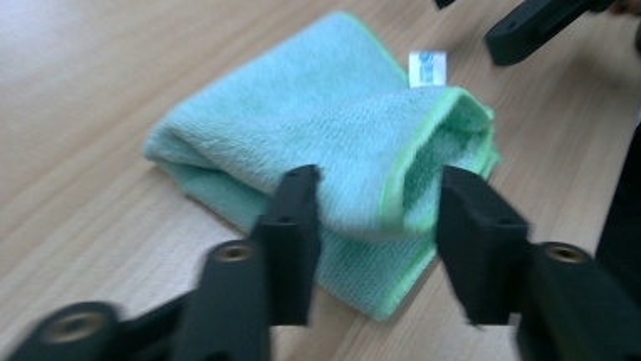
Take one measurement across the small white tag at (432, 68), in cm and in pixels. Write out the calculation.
Physical span ≈ 1.9 cm
Opposite edges: (410, 68), (445, 68)
Span in the image = 445 - 410 = 35 px
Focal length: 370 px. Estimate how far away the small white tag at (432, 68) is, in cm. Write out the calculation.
Distance from the camera = focal length × physical span / span in the image = 370 × 1.9 / 35 = 20.1 cm
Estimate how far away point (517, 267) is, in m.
0.078
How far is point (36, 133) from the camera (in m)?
0.160
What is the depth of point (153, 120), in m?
0.175
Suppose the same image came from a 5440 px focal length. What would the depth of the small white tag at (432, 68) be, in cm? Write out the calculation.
Distance from the camera = focal length × physical span / span in the image = 5440 × 1.9 / 35 = 295.3 cm
